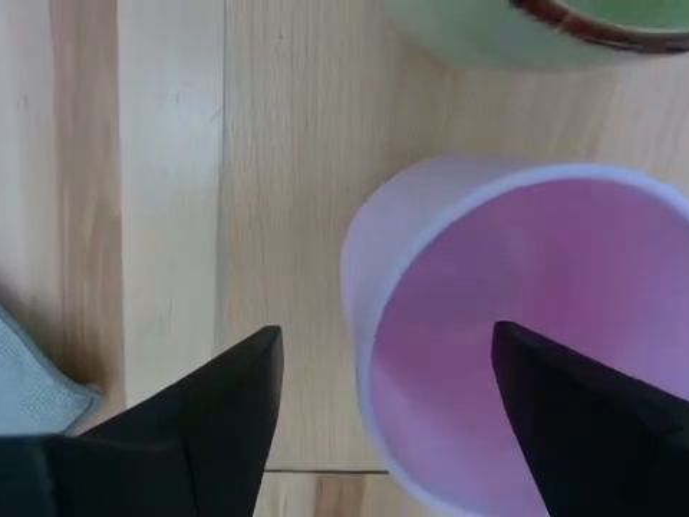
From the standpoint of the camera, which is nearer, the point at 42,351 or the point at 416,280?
the point at 416,280

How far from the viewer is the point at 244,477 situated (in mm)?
78

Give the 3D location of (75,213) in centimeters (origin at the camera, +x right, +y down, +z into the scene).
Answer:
(-12.5, -2.1, 21.4)

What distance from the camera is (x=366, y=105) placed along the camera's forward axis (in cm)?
21.4

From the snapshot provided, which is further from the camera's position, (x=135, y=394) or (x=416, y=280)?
(x=135, y=394)

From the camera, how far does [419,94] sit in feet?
0.704

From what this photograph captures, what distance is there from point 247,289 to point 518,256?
0.127m

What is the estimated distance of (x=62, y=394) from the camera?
21.7 cm

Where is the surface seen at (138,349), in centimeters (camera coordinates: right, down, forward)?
(-10.4, 4.6, 23.3)

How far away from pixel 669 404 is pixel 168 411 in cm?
7.1

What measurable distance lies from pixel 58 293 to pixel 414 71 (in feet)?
0.652

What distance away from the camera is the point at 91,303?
0.225 meters

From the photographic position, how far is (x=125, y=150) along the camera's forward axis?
0.210 metres

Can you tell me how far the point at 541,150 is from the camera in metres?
0.226

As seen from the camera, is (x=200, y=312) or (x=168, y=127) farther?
(x=200, y=312)

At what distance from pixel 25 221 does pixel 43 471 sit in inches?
8.67

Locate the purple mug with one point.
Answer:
(554,316)

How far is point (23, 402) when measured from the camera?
0.712 ft
